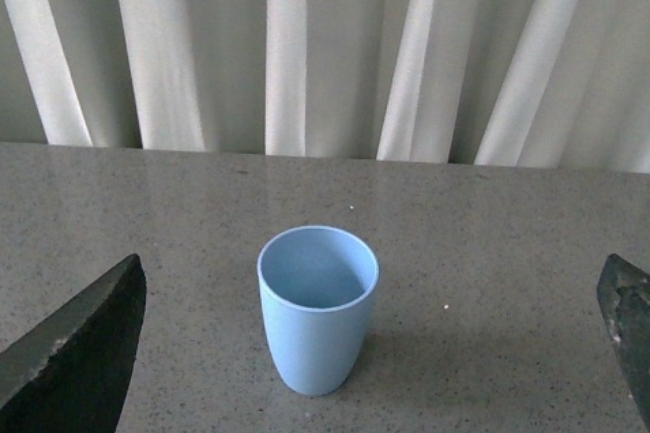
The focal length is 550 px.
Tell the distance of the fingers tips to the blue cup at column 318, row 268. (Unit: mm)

294

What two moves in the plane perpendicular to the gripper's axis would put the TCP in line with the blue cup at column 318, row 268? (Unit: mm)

left 6, down 193

